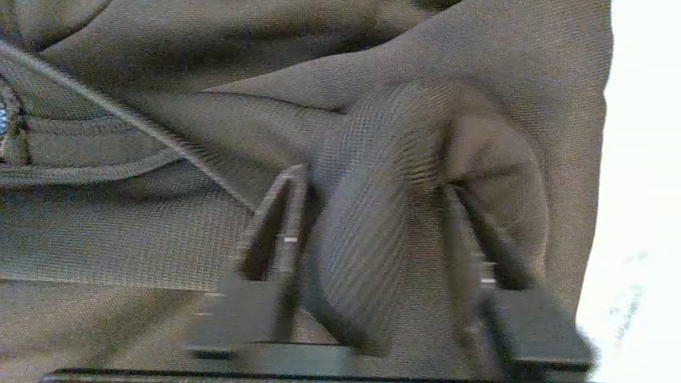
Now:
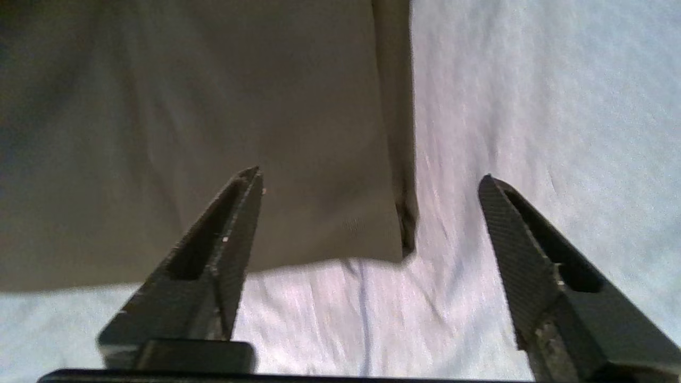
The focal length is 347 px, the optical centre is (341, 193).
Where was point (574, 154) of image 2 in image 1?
out of view
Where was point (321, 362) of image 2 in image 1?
out of view
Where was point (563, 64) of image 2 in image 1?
out of view
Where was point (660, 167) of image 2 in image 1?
out of view
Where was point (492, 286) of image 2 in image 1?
out of view
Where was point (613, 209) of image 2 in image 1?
out of view
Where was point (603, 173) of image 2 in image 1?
out of view
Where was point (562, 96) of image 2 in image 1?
out of view
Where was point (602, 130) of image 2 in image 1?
out of view
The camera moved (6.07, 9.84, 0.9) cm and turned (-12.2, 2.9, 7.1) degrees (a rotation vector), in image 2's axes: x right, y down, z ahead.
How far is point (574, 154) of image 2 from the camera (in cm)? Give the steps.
In image 1: out of view, so can't triangulate
Estimated depth ≈ 19.6 cm
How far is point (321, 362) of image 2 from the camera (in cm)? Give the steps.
In image 1: out of view, so can't triangulate
Estimated depth ≈ 27.1 cm
